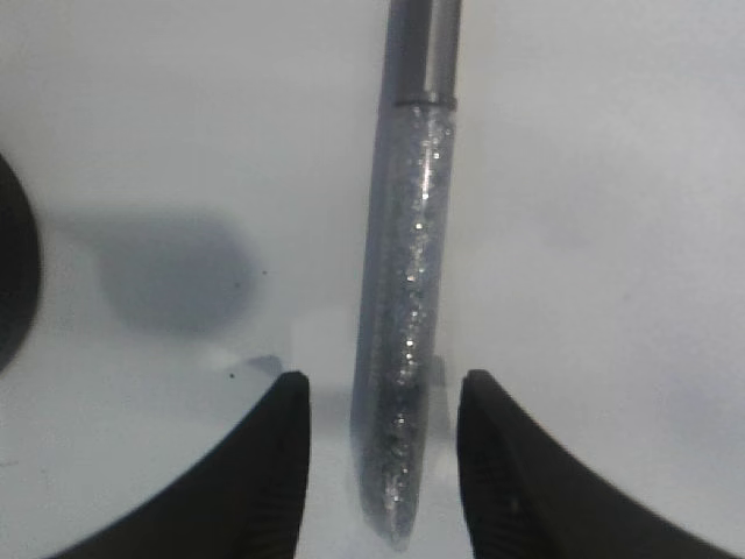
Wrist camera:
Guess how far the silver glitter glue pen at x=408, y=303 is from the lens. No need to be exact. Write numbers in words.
Thirteen centimetres.

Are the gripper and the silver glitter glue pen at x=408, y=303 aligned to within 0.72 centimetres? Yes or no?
No.

